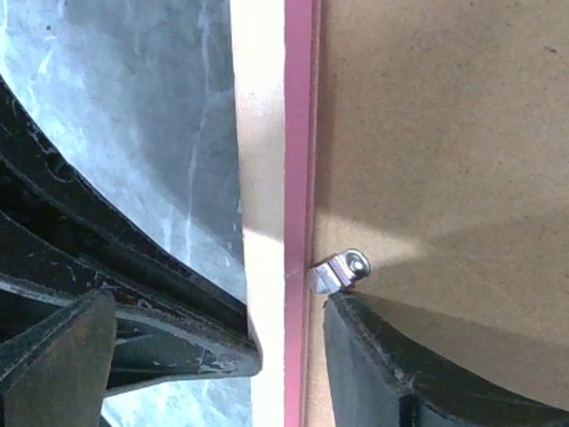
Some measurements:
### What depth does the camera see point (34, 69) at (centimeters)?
Roughly 25.3 cm.

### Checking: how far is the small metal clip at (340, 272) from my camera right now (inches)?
5.6 in, roughly.

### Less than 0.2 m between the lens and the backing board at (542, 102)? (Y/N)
Y.

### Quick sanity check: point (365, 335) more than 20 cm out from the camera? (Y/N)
N.

